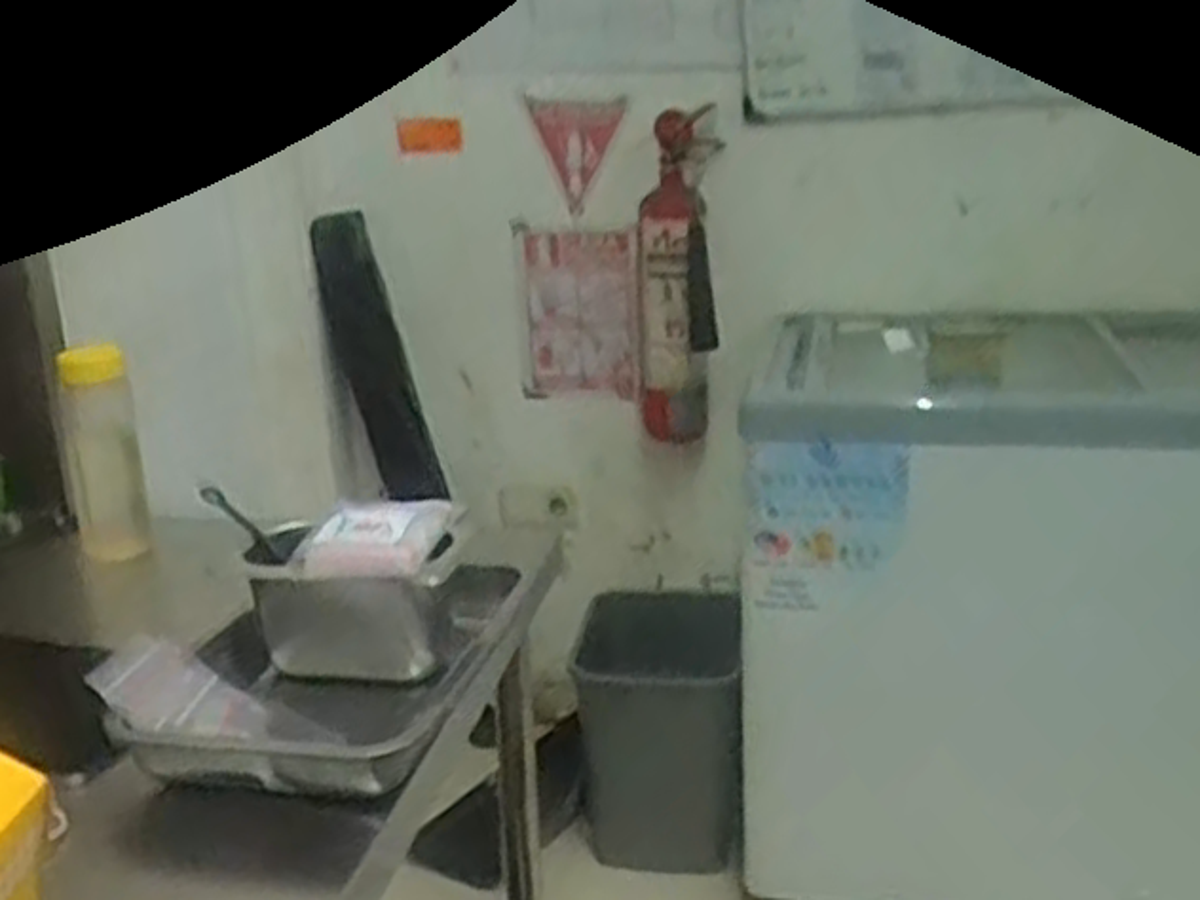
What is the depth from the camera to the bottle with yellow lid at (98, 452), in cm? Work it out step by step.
Edge pixels: (86, 344), (118, 562)
True span across the view: about 19.6 cm
Span in pixels = sqrt((118 - 86)^2 + (562 - 344)^2) = 220 px
Focal length: about 1270 px
Distance = focal length * true span / span in pixels = 1270 * 19.6 / 220 = 113.1 cm
